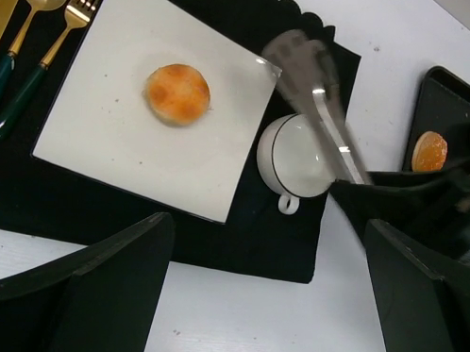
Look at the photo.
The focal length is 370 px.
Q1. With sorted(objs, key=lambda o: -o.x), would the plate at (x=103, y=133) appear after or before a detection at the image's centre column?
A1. after

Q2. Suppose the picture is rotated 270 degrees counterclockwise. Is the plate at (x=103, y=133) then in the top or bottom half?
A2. top

